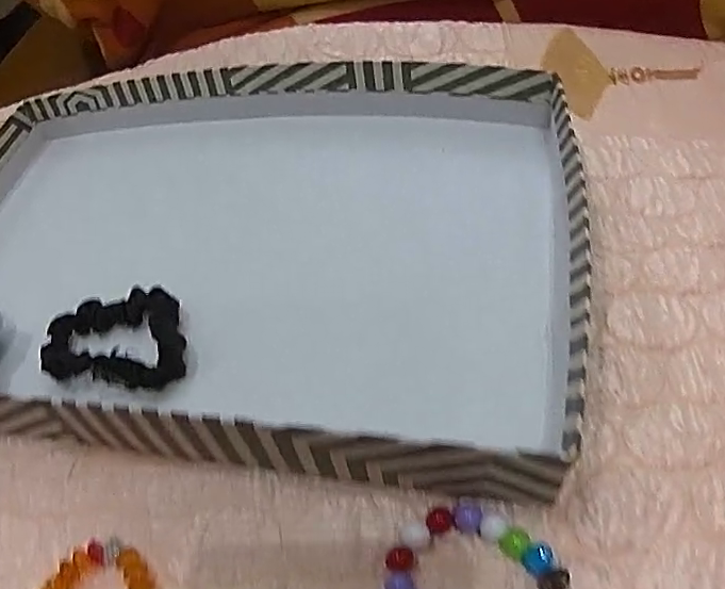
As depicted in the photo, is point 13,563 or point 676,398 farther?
point 676,398

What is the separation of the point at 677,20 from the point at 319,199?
0.285 metres

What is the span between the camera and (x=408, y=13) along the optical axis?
40.5cm

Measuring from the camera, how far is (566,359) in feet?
0.719

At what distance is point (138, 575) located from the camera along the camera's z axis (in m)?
0.193

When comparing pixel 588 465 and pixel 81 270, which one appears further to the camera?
pixel 81 270

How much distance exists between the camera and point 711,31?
0.390 m

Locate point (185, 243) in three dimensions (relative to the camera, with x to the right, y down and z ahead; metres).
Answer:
(-0.082, -0.026, 0.305)

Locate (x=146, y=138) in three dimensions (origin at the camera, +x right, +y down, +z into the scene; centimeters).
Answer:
(-12.5, -9.9, 37.6)

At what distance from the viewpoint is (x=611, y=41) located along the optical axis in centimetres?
37.7

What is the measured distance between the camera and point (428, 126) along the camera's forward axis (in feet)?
1.143

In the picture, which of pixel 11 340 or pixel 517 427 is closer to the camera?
pixel 517 427

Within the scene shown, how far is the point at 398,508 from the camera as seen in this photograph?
207 millimetres

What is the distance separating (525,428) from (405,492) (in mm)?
48

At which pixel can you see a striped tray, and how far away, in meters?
(578,244), 0.242 meters

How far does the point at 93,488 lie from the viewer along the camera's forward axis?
0.222m

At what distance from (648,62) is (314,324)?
280 millimetres

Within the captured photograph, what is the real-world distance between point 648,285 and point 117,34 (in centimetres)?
35.7

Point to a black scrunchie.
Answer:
(117,342)
